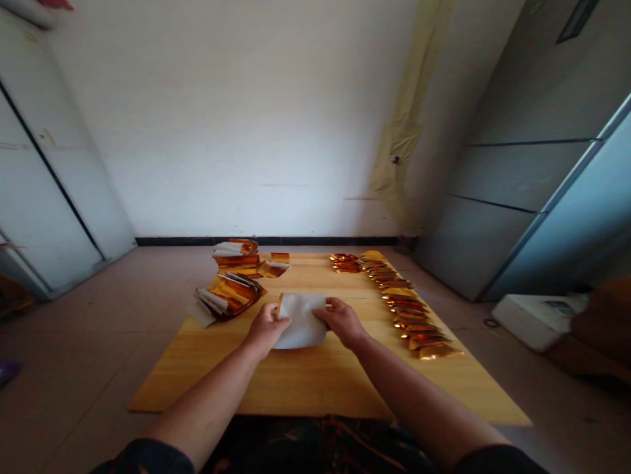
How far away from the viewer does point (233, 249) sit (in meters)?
0.666

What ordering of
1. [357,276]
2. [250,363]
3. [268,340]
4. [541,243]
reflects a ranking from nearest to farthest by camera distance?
[250,363] → [268,340] → [357,276] → [541,243]

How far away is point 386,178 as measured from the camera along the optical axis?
1776mm

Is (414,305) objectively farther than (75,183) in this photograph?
No

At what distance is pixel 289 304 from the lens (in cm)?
46.5

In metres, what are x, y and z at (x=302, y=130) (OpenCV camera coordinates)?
(-0.094, -1.020, 1.528)

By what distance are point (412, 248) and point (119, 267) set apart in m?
2.478

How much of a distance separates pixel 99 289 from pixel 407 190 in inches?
100.55

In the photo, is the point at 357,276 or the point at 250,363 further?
the point at 357,276

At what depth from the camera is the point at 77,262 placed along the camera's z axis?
1211 mm

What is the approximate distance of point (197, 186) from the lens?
1.590 meters

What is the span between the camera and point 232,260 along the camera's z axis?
0.737 m

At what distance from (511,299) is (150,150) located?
252.7cm

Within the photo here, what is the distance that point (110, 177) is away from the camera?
1424 millimetres

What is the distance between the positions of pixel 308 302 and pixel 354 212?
1.574 m

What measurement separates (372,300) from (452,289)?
3.881ft

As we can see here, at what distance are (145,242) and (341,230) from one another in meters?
1.826

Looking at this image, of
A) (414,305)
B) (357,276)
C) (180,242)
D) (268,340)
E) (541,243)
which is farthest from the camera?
(180,242)

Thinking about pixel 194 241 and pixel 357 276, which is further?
pixel 194 241

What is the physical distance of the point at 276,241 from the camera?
6.500 ft

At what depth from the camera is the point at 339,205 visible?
186.0 centimetres

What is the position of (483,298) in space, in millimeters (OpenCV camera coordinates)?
(952, 467, 1358)

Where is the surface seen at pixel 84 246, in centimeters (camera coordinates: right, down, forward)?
(-156.2, 9.1, 124.7)
